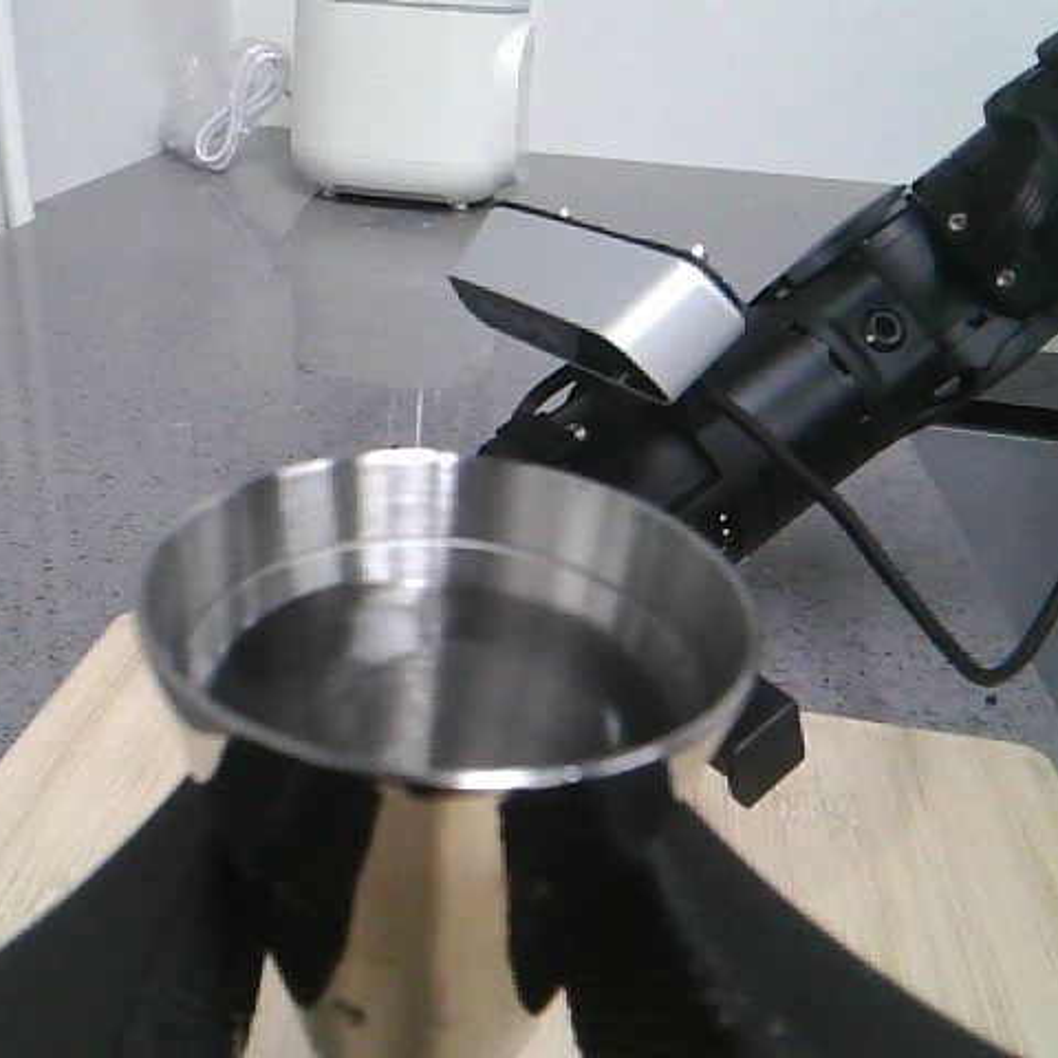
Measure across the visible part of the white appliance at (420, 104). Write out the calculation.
Actual size ≈ 20.7 cm
Opposite edges: (292, 104), (527, 104)
Apparent size = 527 − 292 = 235 px
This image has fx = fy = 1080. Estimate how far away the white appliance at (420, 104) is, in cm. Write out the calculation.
Depth = focal length × actual size ÷ apparent size = 1080 × 20.7 ÷ 235 = 95.1 cm
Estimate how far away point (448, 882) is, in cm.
7.3
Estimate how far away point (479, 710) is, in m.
0.107
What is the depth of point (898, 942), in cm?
24.8
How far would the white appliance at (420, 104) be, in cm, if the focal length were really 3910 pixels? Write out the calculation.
Depth = focal length × actual size ÷ apparent size = 3910 × 20.7 ÷ 235 = 344.4 cm
